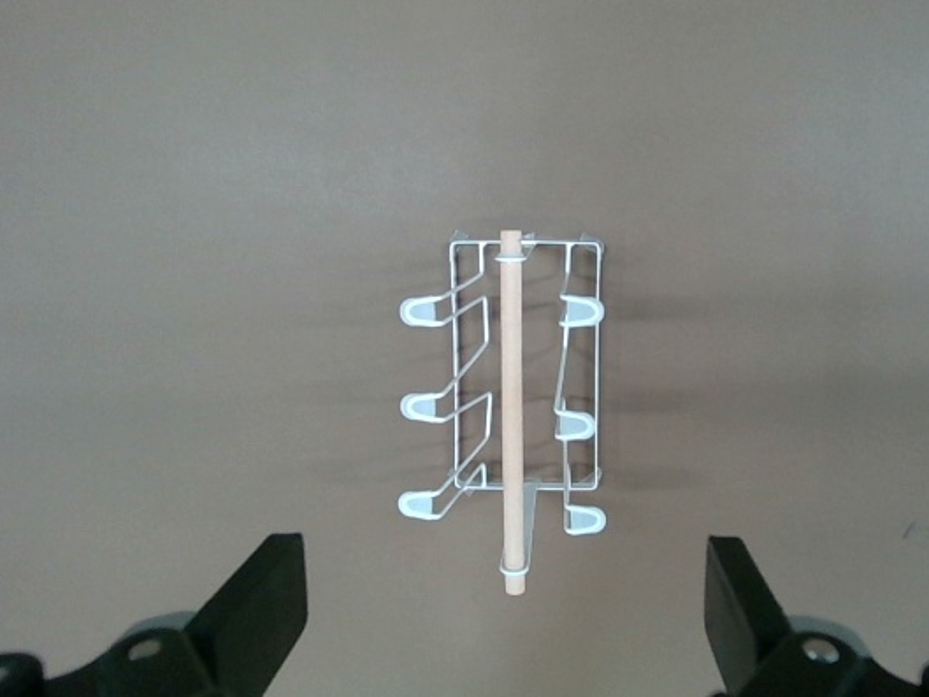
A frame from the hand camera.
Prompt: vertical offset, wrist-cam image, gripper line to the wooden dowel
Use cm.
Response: 9.0 cm up

